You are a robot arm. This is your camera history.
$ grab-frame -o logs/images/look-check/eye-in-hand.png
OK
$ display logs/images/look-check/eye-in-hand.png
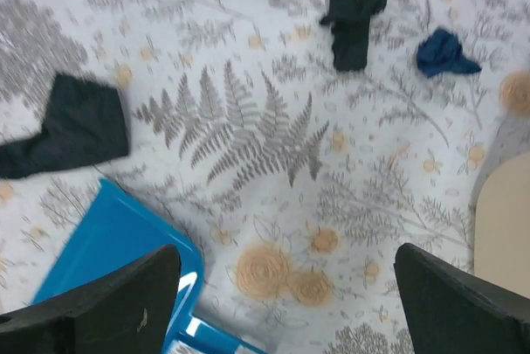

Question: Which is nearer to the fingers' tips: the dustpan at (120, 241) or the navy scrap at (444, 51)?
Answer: closer: the dustpan

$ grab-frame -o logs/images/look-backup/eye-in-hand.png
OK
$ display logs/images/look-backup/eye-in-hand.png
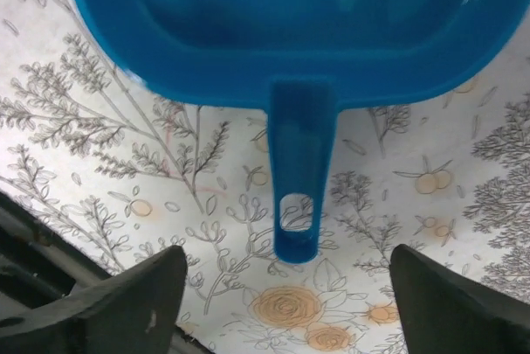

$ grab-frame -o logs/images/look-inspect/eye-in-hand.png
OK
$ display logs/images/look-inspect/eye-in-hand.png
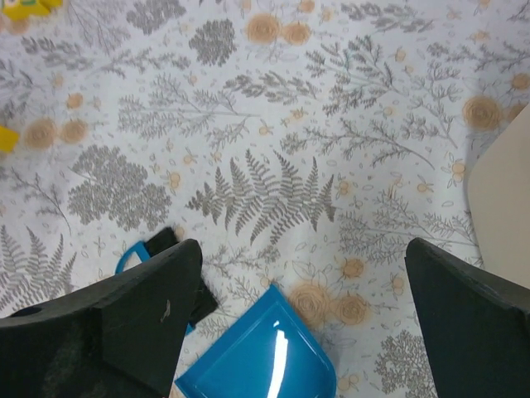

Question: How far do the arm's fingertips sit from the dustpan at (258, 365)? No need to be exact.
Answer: About 24 cm.

